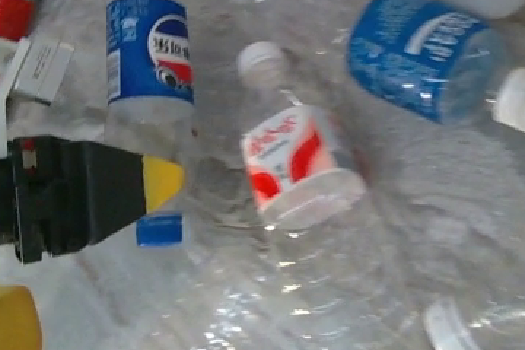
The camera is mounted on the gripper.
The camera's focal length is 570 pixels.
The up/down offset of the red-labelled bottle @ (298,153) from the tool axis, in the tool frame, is 9.8 centimetres down.
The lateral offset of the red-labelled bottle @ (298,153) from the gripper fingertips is 0.5 centimetres to the left.
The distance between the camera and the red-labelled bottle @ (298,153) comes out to 32.7 centimetres.
